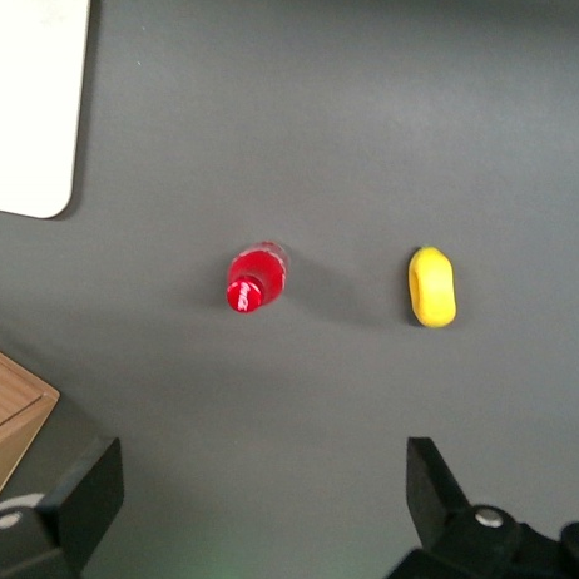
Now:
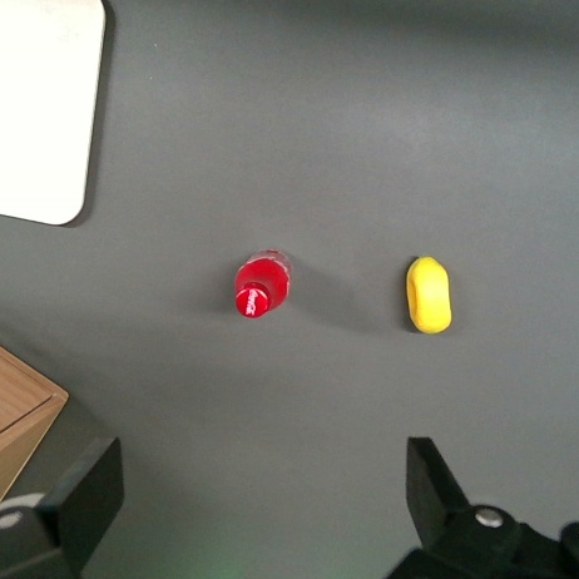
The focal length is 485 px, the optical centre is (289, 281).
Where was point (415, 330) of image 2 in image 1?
[418, 324]
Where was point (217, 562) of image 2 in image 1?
[215, 563]
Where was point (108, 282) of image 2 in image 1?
[98, 277]
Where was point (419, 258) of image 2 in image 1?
[421, 249]
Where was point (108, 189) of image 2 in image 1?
[96, 180]
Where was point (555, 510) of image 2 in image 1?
[559, 510]
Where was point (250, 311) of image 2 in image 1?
[242, 306]
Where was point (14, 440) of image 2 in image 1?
[0, 442]
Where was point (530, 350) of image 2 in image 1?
[538, 343]
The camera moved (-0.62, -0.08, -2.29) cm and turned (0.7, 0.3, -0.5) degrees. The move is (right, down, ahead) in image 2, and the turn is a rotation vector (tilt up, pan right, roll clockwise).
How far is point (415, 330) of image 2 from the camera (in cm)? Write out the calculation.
Same point in image 1: (418, 324)
Lens distortion: small
Corrected for the turn = (418, 324) rotated by (-0.7, -0.3, 0.5) degrees = (415, 331)
Disparity in y = 331 - 330 = 1 px, too small to triangulate
Depth by eye ≈ 57.5 cm
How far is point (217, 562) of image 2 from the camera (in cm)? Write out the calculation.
Same point in image 1: (215, 563)
Lens distortion: small
Corrected for the turn = (215, 563) rotated by (-0.7, -0.3, 0.5) degrees = (209, 571)
Disparity in y = 571 - 562 = 9 px, too small to triangulate
Depth by eye ≈ 63.9 cm
